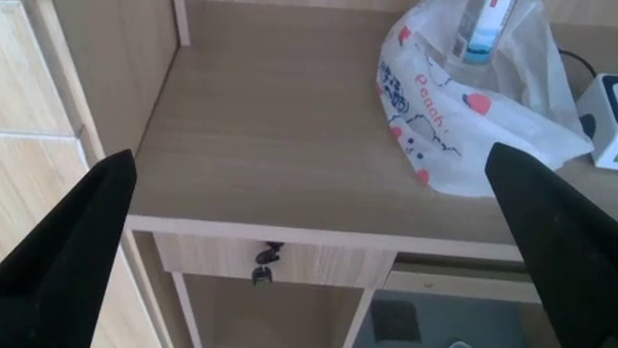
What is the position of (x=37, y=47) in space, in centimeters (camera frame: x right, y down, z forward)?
(-19.9, -9.3, 31.8)

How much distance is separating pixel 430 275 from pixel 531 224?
1.514 feet

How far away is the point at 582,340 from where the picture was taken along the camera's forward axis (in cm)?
9.4

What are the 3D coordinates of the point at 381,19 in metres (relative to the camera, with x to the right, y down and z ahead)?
(0.113, -0.241, 0.734)

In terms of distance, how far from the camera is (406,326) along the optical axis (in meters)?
1.133

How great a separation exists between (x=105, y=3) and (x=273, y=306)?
721 millimetres

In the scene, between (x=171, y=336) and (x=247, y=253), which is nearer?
(x=247, y=253)

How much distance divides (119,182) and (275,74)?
0.527m

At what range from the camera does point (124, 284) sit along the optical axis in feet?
1.864

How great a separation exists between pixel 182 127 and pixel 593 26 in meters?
0.671

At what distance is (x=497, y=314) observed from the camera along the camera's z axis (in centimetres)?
118.9

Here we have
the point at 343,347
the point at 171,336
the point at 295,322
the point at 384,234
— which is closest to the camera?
the point at 384,234

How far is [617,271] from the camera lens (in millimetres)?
86

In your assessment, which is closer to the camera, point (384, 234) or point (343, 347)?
point (384, 234)

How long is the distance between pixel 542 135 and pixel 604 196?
13.3 cm

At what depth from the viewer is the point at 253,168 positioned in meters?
0.515

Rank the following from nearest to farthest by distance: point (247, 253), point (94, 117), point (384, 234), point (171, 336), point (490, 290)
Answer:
point (94, 117)
point (384, 234)
point (247, 253)
point (490, 290)
point (171, 336)

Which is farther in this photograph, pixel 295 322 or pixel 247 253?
pixel 295 322

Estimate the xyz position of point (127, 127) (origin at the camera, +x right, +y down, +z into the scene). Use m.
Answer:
(-0.197, -0.050, 0.480)

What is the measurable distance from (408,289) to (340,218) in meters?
0.166

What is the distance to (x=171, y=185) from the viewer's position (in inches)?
19.22

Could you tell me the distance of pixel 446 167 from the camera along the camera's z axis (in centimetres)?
50.8

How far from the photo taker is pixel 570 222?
9.8 centimetres
